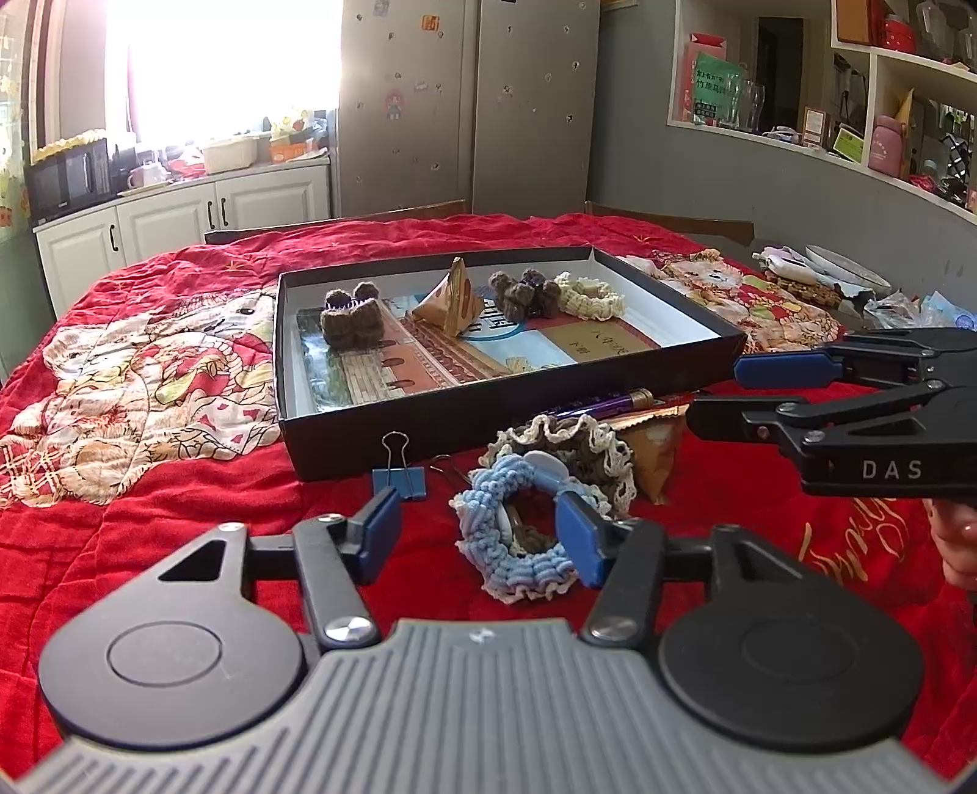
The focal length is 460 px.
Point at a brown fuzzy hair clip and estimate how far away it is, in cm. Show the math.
Pixel: (351, 320)
Opposite edges: (320, 320), (381, 313)
Apparent size = sqrt((381 - 320)**2 + (320 - 313)**2) = 61 px
Real size ~ 4.3 cm
Distance = focal length * real size / apparent size = 460 * 4.3 / 61 = 32.4 cm
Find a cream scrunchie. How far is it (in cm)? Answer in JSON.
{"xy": [588, 298], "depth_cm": 37.7}
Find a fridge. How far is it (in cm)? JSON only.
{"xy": [469, 100], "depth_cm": 126.8}
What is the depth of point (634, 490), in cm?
19.9
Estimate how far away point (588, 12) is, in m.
1.19
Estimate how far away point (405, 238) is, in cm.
57.7
